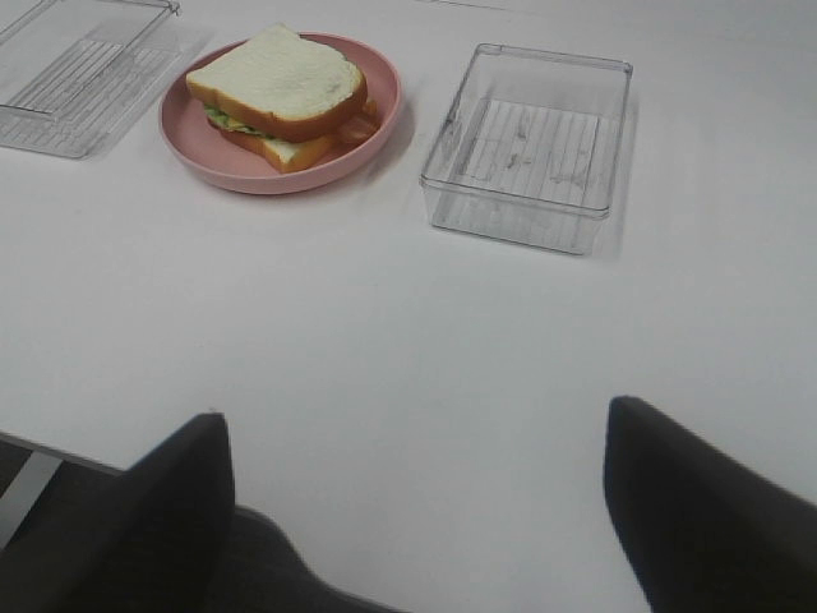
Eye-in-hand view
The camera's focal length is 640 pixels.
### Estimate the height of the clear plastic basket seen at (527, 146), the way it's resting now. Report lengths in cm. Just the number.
4.2

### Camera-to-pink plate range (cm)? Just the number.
54.1

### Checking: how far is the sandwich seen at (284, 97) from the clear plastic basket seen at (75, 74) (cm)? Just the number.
24.8

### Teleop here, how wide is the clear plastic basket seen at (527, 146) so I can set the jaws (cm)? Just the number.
14.8

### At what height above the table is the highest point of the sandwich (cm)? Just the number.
5.3

